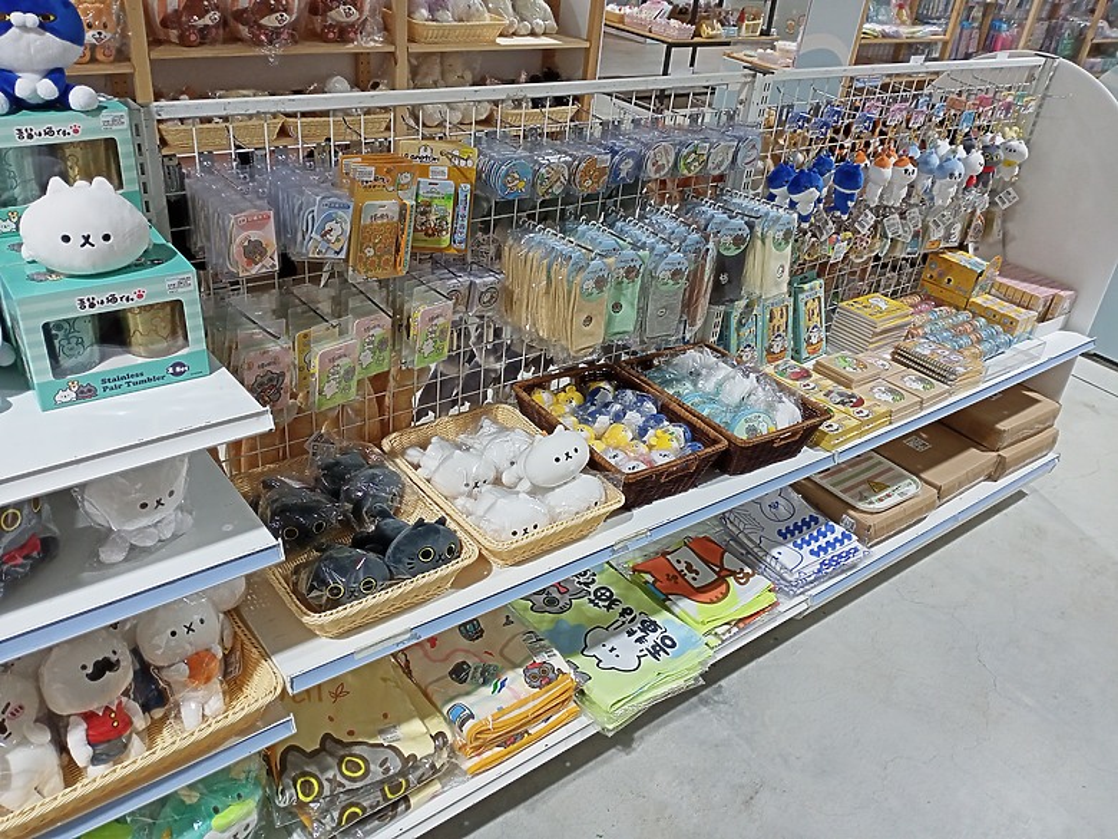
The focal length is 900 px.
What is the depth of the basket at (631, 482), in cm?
178.7
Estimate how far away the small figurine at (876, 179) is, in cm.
196.7
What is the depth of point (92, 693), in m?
1.082
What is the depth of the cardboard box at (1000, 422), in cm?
275.4
